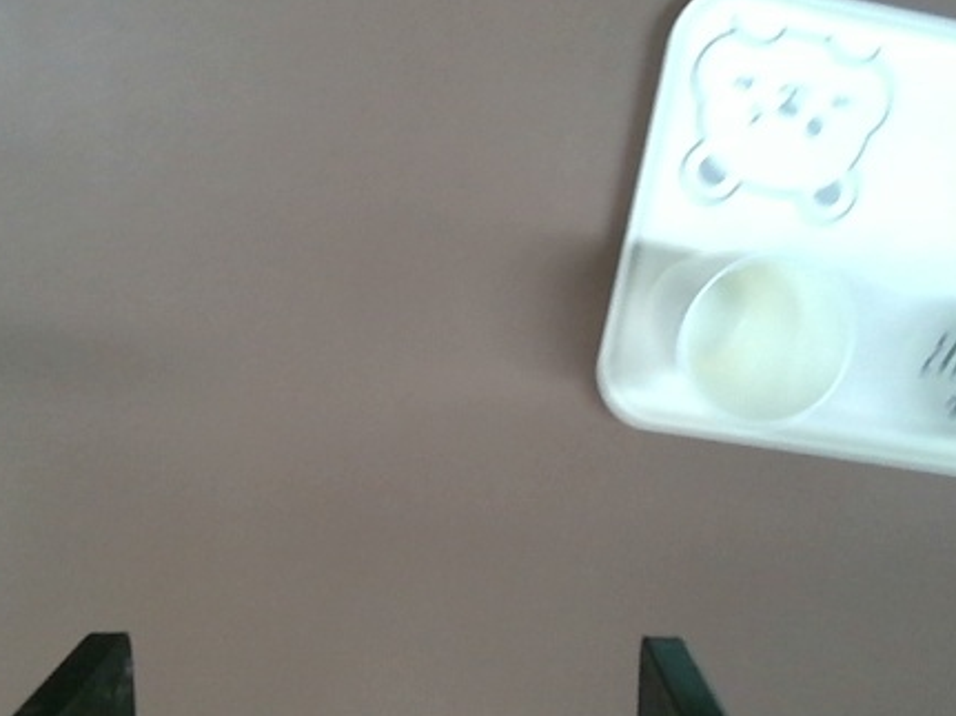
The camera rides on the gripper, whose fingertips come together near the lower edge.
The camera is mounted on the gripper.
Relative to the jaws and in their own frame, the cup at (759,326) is 17.5cm to the right, 5.3cm up and 28.4cm forward.
